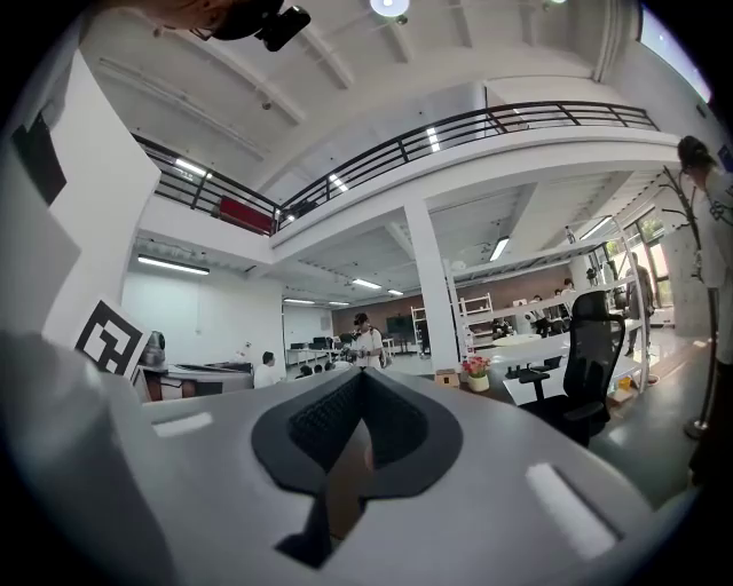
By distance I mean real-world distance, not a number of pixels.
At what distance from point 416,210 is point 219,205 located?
9.770 ft

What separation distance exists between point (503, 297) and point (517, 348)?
4013mm

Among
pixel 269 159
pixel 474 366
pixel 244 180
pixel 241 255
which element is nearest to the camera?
pixel 474 366

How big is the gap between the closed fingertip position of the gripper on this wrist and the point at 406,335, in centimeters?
566.6

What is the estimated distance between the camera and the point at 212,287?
2664 millimetres

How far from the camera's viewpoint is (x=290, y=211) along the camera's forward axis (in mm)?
2878

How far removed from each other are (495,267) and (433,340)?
0.802 m

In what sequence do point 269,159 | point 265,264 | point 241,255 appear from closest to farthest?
point 241,255
point 265,264
point 269,159

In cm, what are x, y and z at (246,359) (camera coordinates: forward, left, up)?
(294.9, 240.3, -144.6)

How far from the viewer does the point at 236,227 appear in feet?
7.178

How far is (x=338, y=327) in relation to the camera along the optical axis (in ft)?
18.602

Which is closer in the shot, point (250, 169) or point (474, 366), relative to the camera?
point (474, 366)

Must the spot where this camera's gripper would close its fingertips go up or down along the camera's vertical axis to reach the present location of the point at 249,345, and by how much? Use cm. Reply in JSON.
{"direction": "down", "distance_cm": 110.8}

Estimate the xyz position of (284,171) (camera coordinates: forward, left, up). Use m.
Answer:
(3.302, 1.857, 2.692)

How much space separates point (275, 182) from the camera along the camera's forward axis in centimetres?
355.6

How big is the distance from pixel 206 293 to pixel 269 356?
1.711m

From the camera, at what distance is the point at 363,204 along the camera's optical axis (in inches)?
71.27

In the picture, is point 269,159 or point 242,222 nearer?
point 242,222

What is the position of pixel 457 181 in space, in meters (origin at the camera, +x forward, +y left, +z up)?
(1.339, -0.846, 0.991)

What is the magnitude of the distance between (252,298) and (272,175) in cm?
287.8

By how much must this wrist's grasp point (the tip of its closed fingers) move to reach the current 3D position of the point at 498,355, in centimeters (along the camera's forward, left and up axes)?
(118.4, -121.7, -55.7)

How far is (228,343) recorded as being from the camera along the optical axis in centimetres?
273.3

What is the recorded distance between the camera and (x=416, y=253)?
4.847 ft

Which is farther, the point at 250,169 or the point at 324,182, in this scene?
the point at 250,169

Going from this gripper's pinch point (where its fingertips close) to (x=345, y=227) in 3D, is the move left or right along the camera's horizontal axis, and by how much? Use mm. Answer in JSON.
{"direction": "left", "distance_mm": 226}

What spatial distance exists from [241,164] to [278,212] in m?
2.936

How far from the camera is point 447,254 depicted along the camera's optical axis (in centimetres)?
342.9
